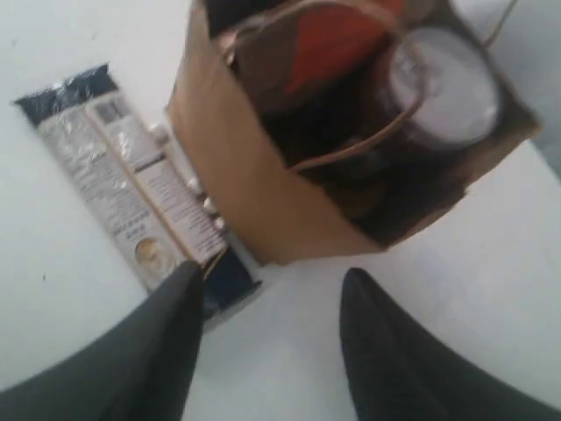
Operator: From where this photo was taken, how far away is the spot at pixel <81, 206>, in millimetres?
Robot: 429 millimetres
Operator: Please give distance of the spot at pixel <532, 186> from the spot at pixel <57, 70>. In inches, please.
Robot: 25 inches
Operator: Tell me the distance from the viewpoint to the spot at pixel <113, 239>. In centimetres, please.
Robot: 43 centimetres
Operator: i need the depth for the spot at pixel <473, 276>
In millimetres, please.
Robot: 547 millimetres
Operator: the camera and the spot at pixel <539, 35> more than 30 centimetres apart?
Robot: yes
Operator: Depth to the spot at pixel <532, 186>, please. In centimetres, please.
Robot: 63 centimetres
